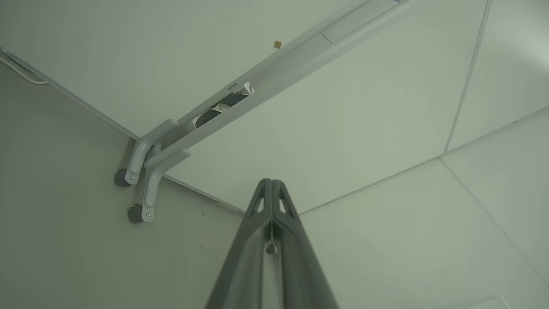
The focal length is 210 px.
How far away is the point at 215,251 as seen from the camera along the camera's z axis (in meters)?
0.900

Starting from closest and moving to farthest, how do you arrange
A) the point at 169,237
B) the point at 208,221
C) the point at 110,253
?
the point at 110,253 < the point at 169,237 < the point at 208,221

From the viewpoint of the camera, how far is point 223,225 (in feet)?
3.359

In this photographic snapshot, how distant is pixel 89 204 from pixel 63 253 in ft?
0.484

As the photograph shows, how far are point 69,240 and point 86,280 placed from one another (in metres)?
0.108

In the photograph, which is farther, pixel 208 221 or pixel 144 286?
pixel 208 221

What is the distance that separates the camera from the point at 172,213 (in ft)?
2.677

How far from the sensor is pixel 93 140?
688 mm

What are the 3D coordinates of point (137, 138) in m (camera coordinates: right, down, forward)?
(-0.498, -0.095, 0.746)

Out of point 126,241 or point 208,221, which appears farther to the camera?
point 208,221

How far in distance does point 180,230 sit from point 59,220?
14.55 inches

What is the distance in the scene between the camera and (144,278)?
60.3 centimetres

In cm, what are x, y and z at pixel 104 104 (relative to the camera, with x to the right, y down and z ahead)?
(-51.4, -18.3, 61.2)

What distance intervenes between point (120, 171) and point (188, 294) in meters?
0.468

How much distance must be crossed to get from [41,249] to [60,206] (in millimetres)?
114

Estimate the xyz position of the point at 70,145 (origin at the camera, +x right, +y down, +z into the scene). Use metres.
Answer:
(-0.626, -0.060, 0.618)

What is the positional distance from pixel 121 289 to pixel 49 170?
14.72 inches

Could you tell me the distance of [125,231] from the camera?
0.627 m

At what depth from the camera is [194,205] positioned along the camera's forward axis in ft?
3.097

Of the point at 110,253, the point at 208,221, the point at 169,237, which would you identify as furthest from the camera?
the point at 208,221

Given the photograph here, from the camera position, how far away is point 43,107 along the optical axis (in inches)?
23.79

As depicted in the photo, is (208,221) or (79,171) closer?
(79,171)

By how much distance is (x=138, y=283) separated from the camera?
0.582 metres
